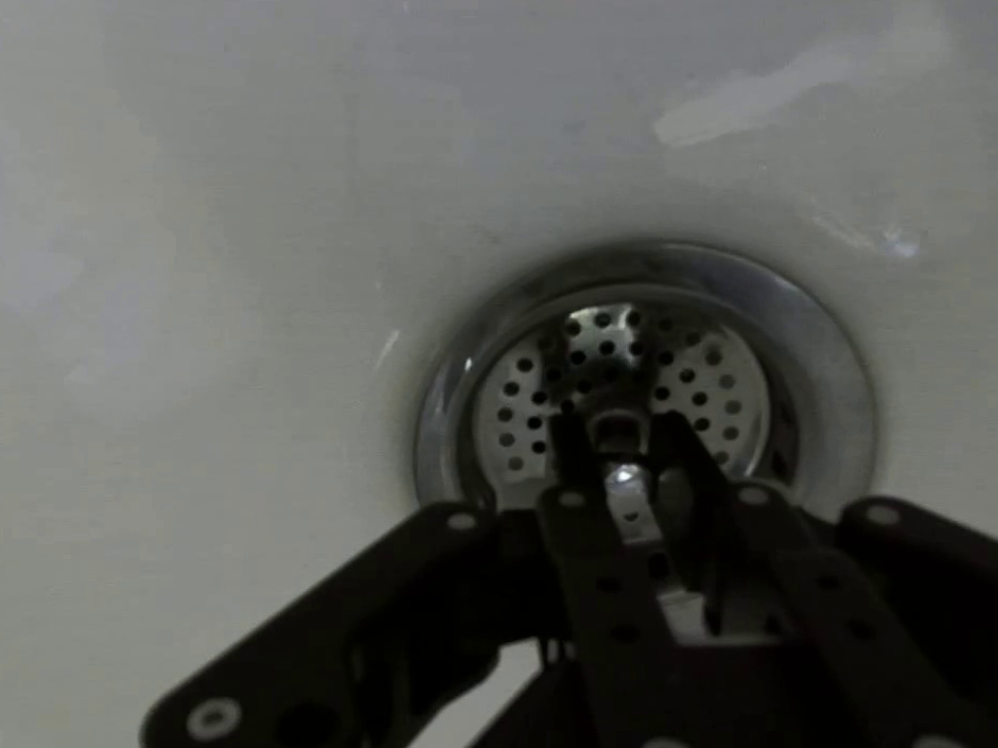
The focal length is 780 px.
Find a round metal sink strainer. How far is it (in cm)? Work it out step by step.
Location: (645, 330)
Edges: (437, 370), (867, 384)
Size in pixels = sqrt((867 - 437)**2 + (384 - 370)**2) = 430 px
True size ~ 10.1 cm
Distance from the camera = focal length * true size / size in pixels = 780 * 10.1 / 430 = 18.3 cm
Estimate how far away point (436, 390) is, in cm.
18.5
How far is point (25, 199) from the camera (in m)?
0.168
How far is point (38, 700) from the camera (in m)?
0.219
